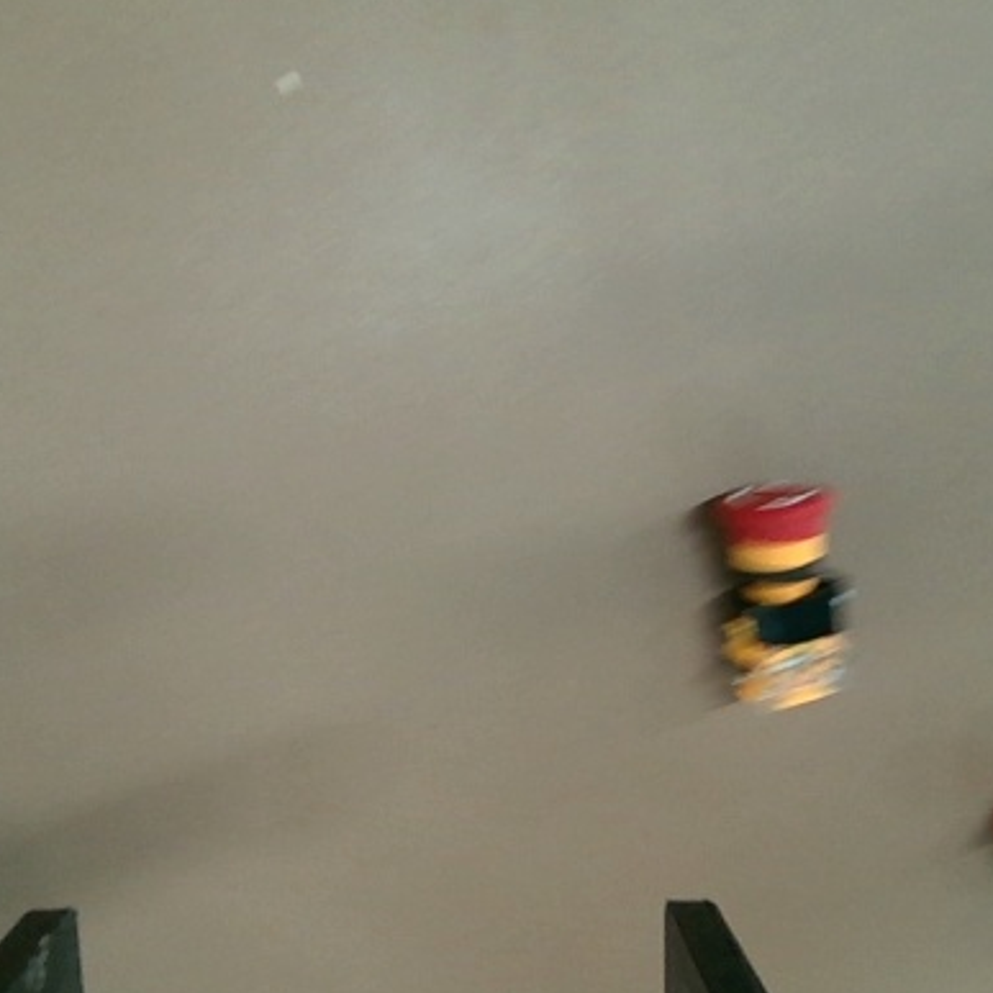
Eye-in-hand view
what in-plane offset gets the end effector aligned with the yellow-and-red push button @ (778,596) in the wrist cam view
Measure in mm. right 133, up 25
Along the approach direction, how far must the gripper still advance to reach the yellow-and-red push button @ (778,596) (mm)? 191
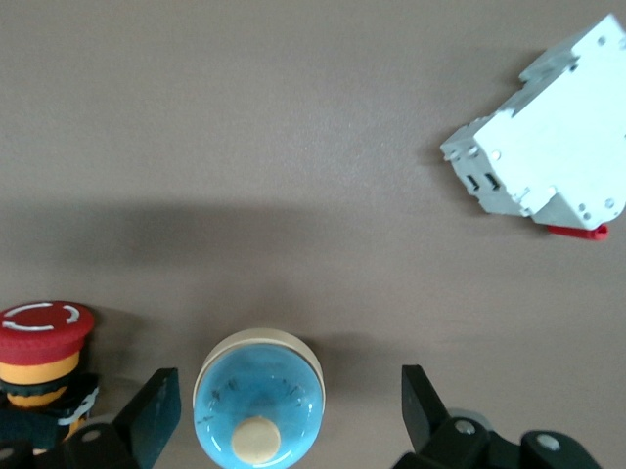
what in-plane offset gets the end effector aligned with the white breaker @ (543,166) in the wrist cam view
Measure in mm. right 104, up 89
